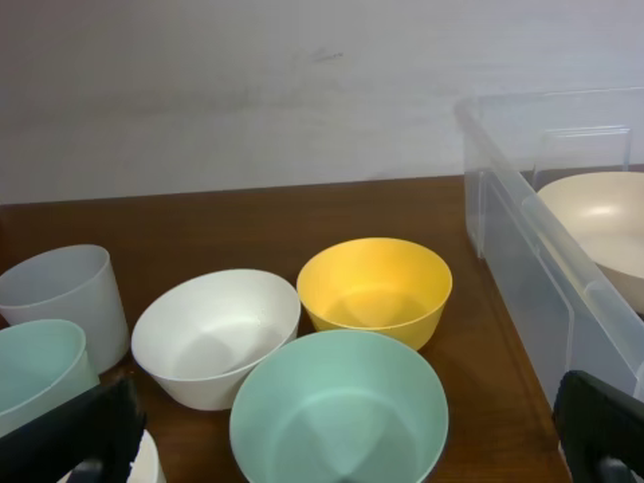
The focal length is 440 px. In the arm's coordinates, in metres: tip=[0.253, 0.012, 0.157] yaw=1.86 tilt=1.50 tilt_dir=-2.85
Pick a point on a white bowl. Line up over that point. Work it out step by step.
White bowl: pixel (222, 321)
Spot straight below the gripper: below the image
Gap right in the image ≈ -0.121 m
Gap up in the image ≈ 0.217 m
Image right, in the arm's axes = (cos(yaw), sin(yaw)) = (cos(1.86), sin(1.86)) = (-0.285, 0.958)
Image up, in the arm's axes = (-sin(yaw), cos(yaw)) = (-0.958, -0.285)
Move = gap right × image right + gap up × image up = -0.121 × (-0.285, 0.958) + 0.217 × (-0.958, -0.285) = (-0.173, -0.178) m
New position = tip + move = (0.253, 0.012) + (-0.173, -0.178) = (0.080, -0.166) m
Distance to move = √((-0.173)² + (-0.178)²) = 0.248 m
Already lined up (within 0.02 m)? 0.248 ≥ 0.02, so no
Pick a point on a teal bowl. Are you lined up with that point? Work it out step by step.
Teal bowl: pixel (338, 421)
Spot straight below the gripper: below the image
Gap right in the image ≈ -0.020 m
Gap up in the image ≈ 0.119 m
Image right, in the arm's axes = (cos(yaw), sin(yaw)) = (cos(1.86), sin(1.86)) = (-0.285, 0.958)
Image up, in the arm's axes = (-sin(yaw), cos(yaw)) = (-0.958, -0.285)
Move = gap right × image right + gap up × image up = -0.020 × (-0.285, 0.958) + 0.119 × (-0.958, -0.285) = (-0.108, -0.053) m
New position = tip + move = (0.253, 0.012) + (-0.108, -0.053) = (0.145, -0.041) m
Distance to move = √((-0.108)² + (-0.053)²) = 0.120 m
Lined up (within 0.02 m)? 0.120 ≥ 0.02, so no
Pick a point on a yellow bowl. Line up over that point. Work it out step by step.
Yellow bowl: pixel (376, 282)
Spot straight below the gripper: below the image
Gap right in the image ≈ 0.011 m
Gap up in the image ≈ 0.260 m
Image right, in the arm's axes = (cos(yaw), sin(yaw)) = (cos(1.86), sin(1.86)) = (-0.285, 0.958)
Image up, in the arm's axes = (-sin(yaw), cos(yaw)) = (-0.958, -0.285)
Move = gap right × image right + gap up × image up = 0.011 × (-0.285, 0.958) + 0.260 × (-0.958, -0.285) = (-0.252, -0.064) m
New position = tip + move = (0.253, 0.012) + (-0.252, -0.064) = (0.001, -0.052) m
Distance to move = √((-0.252)² + (-0.064)²) = 0.260 m
Already lined up (within 0.02 m)? 0.260 ≥ 0.02, so no
